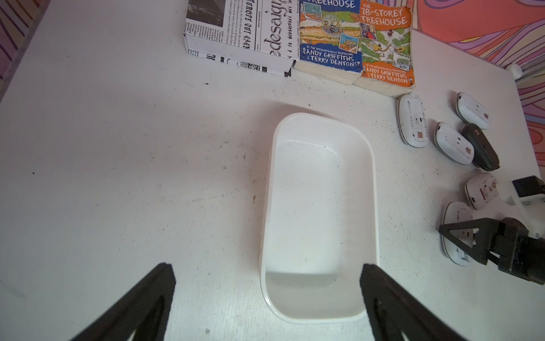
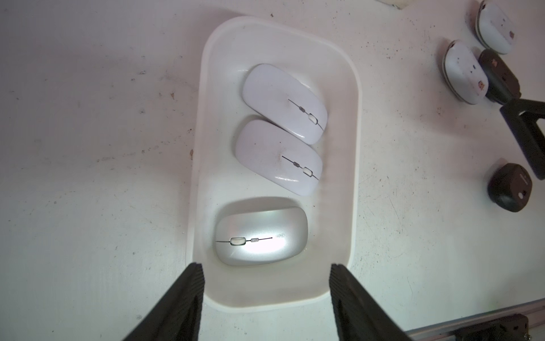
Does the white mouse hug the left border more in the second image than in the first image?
yes
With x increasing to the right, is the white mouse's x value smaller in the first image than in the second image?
no
